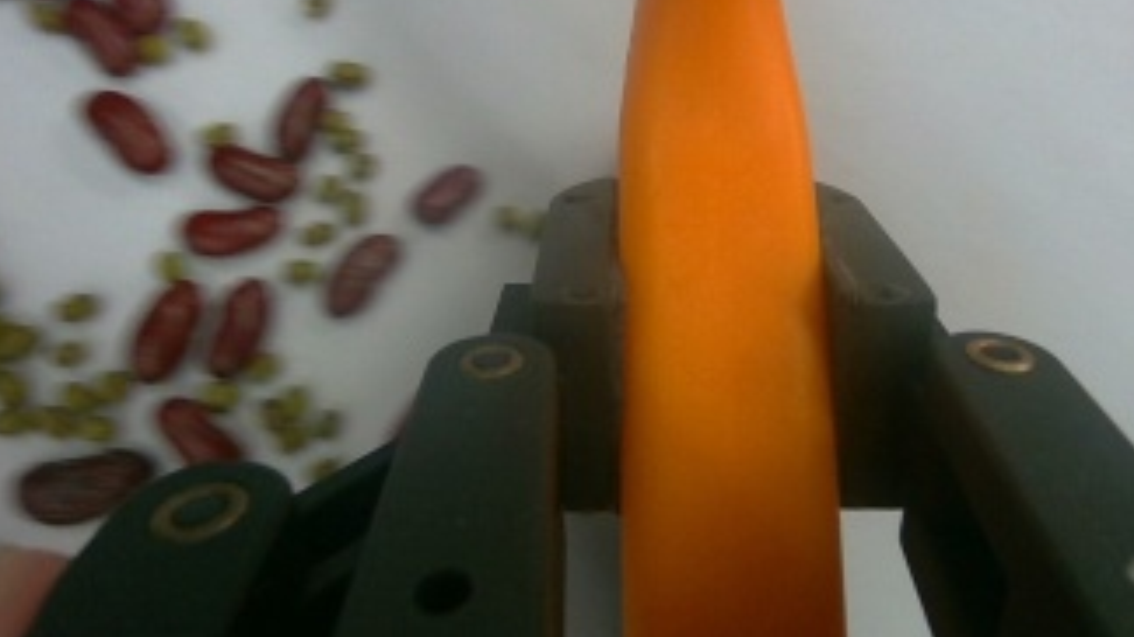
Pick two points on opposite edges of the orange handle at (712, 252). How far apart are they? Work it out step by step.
Real size ≈ 2.0 cm
Opposite edges: (621, 253), (817, 251)
Size in the image = √((817 - 621)² + (253 - 251)²) = 196 px
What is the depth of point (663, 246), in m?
0.08
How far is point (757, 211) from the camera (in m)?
0.08
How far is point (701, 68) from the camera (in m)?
0.08
